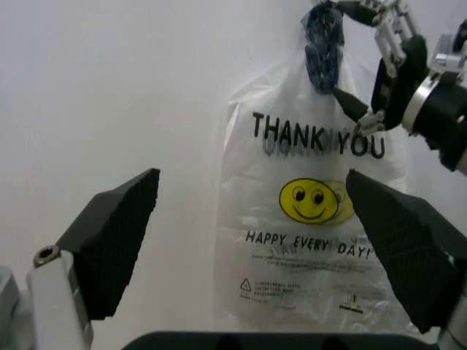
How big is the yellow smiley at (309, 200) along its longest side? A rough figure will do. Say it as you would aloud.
Eleven centimetres.
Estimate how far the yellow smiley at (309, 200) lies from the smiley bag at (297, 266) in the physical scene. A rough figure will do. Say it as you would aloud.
Nine centimetres.
